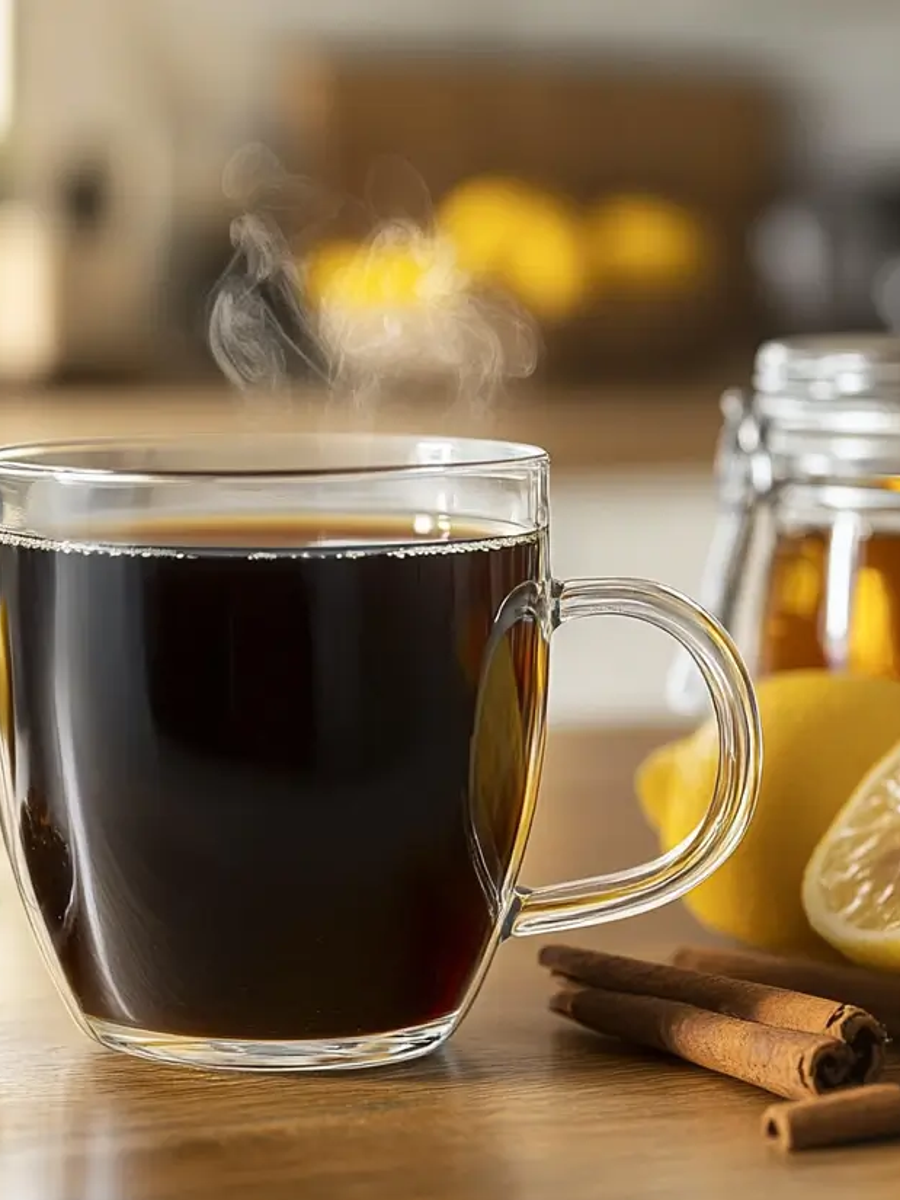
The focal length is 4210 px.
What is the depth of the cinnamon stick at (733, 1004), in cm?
69.5
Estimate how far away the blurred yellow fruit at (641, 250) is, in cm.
329.1
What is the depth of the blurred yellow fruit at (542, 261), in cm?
323.4
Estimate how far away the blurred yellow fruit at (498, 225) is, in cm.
327.5
